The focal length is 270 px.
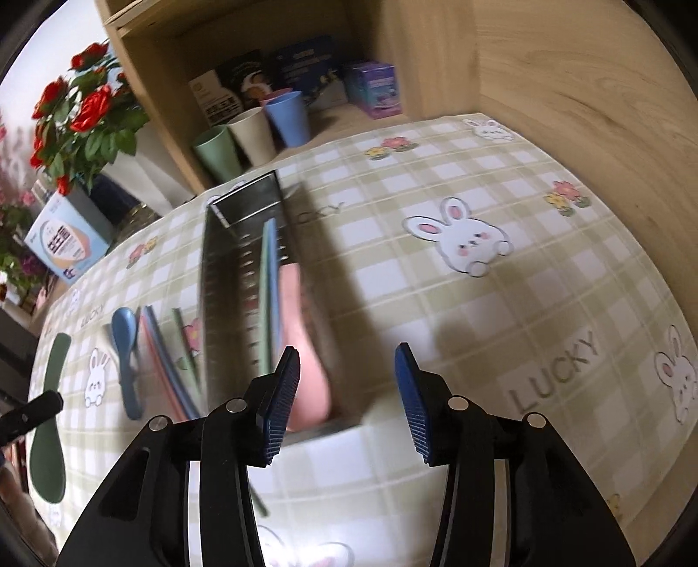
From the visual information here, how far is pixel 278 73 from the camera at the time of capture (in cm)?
47.2

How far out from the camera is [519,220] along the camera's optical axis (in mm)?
222

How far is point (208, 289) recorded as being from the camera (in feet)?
0.690

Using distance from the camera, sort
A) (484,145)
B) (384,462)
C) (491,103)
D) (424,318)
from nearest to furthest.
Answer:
(384,462)
(424,318)
(484,145)
(491,103)

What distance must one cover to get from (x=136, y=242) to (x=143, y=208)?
261 mm

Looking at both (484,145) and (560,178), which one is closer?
(560,178)

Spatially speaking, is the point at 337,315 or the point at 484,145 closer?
the point at 337,315

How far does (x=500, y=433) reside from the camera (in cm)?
6.4

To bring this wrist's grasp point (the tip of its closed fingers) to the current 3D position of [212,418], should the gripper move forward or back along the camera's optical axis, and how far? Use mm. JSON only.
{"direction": "back", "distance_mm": 61}

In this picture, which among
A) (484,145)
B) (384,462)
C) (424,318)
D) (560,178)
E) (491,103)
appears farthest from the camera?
(491,103)

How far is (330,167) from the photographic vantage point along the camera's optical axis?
1.132 feet

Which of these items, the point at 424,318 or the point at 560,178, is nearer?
the point at 424,318

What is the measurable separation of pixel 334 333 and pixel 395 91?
0.498 m

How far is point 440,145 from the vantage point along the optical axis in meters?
0.326

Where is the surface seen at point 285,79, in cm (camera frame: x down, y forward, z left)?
(-50.4, 49.0, 13.9)

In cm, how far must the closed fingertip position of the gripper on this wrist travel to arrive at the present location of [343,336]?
6.9

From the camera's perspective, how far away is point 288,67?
1.533 feet

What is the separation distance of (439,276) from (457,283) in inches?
0.64

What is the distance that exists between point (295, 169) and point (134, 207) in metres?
0.567

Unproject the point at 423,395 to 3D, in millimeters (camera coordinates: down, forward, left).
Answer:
(35, 82, -26)

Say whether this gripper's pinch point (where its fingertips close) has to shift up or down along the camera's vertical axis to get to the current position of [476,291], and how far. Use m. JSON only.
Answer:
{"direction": "up", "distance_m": 0.035}

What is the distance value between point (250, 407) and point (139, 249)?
0.458 meters

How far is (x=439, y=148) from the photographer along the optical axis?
323 millimetres

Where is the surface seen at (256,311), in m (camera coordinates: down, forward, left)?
(0.019, 0.231, 0.078)

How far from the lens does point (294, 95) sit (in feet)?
1.357

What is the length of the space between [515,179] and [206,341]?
359mm

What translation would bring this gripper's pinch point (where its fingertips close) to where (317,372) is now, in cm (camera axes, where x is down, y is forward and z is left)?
(1.4, 3.0, 1.7)
